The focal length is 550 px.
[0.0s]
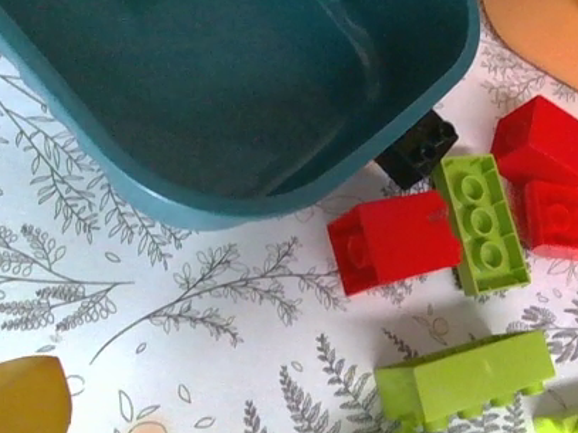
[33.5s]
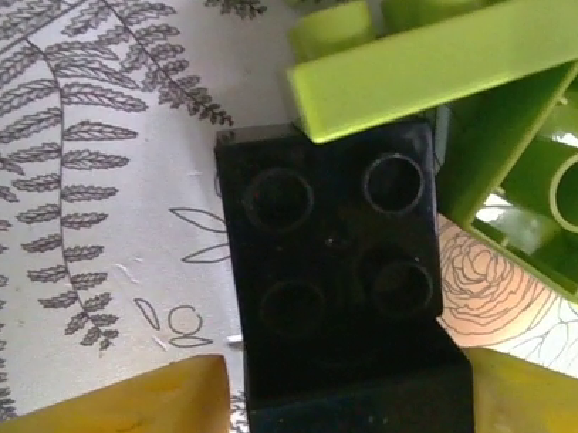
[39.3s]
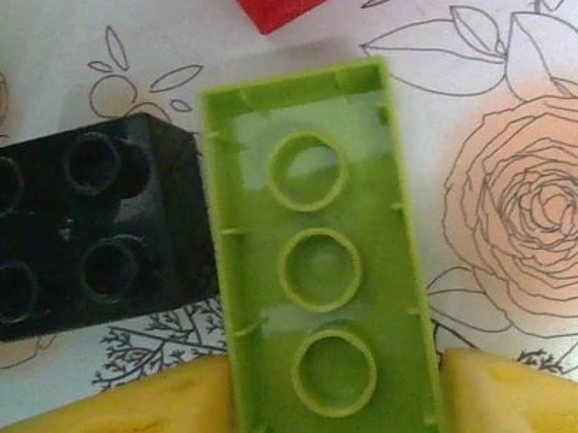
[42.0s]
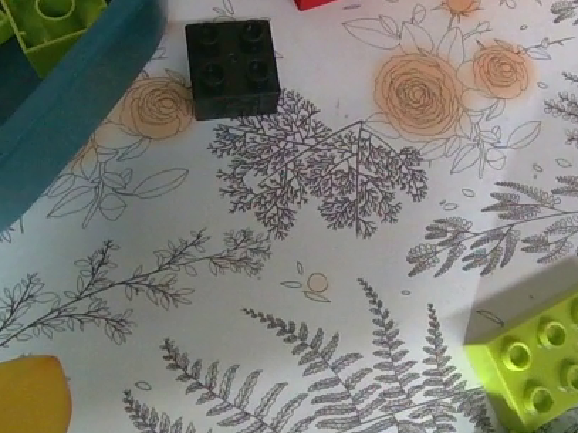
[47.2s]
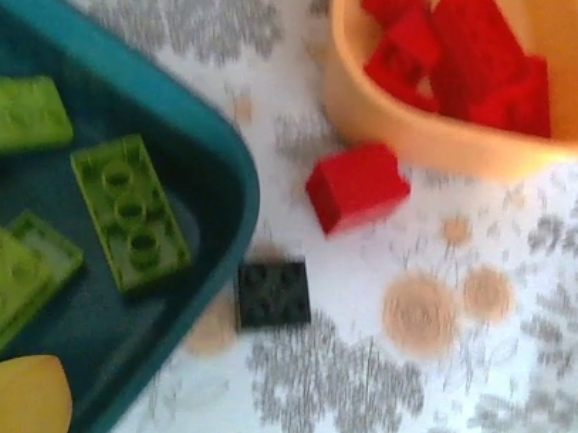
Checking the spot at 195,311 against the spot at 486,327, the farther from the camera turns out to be the spot at 486,327.
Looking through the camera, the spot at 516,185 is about 0.323 m away.
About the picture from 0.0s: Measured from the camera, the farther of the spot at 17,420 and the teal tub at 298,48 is the teal tub at 298,48.
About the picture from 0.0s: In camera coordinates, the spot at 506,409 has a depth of 0.241 m.
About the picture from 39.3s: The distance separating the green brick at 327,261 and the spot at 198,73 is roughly 0.045 m.
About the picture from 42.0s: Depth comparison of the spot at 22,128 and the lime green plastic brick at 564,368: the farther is the lime green plastic brick at 564,368.
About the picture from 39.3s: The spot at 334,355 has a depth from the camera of 0.093 m.
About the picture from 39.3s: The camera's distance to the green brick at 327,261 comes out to 0.094 m.
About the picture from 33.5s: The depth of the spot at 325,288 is 0.082 m.
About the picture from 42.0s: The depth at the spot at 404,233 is 0.213 m.
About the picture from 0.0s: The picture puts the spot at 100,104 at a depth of 0.217 m.
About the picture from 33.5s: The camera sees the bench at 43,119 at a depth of 0.092 m.
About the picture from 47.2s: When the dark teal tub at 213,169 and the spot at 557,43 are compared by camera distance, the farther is the spot at 557,43.
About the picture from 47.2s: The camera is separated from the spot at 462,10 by 0.286 m.
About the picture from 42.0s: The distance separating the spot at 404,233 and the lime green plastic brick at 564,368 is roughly 0.073 m.
